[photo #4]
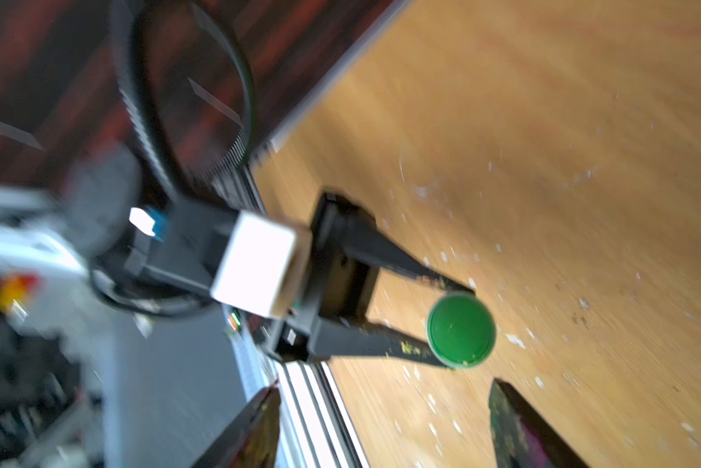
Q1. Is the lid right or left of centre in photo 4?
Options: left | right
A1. right

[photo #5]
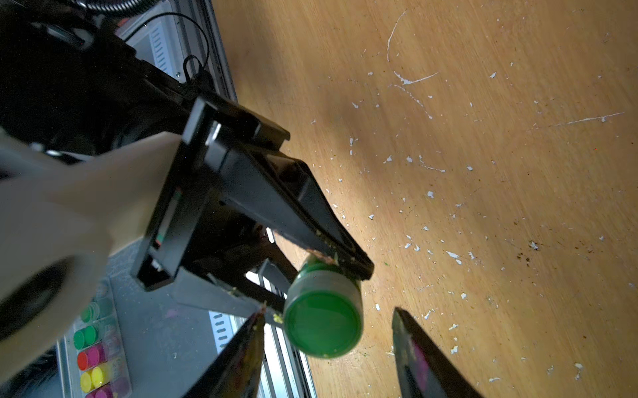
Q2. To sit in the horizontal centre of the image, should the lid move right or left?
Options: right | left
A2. right

